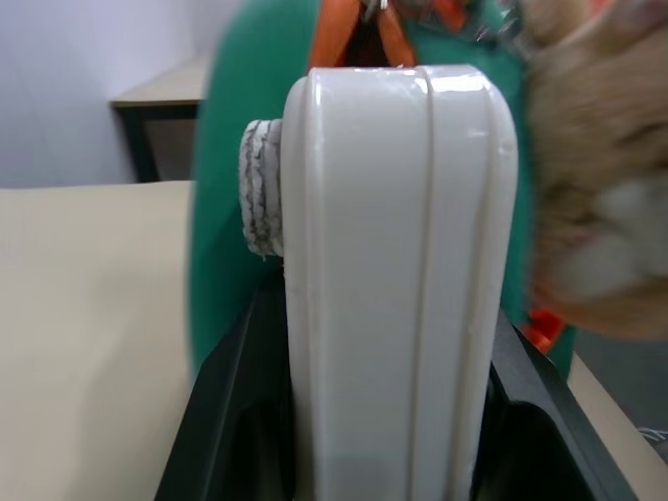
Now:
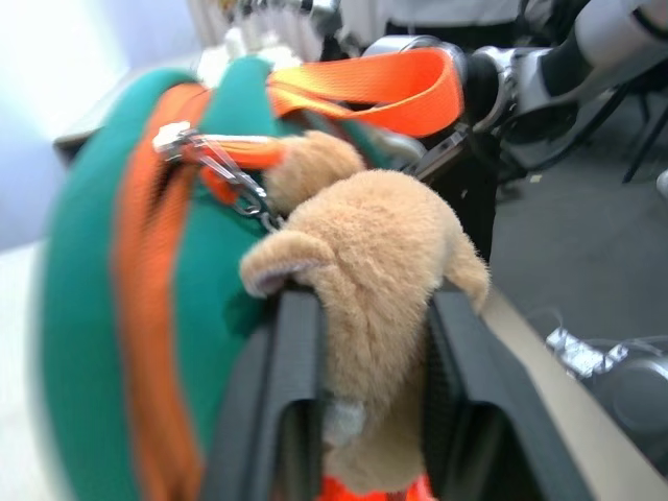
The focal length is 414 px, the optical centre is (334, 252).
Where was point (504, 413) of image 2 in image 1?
on the gripper
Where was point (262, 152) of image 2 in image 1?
out of view
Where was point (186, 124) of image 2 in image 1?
out of view
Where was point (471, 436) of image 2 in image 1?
on the gripper
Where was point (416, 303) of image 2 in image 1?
out of view
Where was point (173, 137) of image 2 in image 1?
out of view
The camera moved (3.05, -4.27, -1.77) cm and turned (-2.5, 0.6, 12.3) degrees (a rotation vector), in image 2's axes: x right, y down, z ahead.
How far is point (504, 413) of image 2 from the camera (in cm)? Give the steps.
Match in image 1: it moves with the camera, so can't triangulate
Estimated depth ≈ 6.0 cm
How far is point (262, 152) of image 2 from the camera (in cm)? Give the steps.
Match in image 1: out of view, so can't triangulate
Estimated depth ≈ 10.0 cm
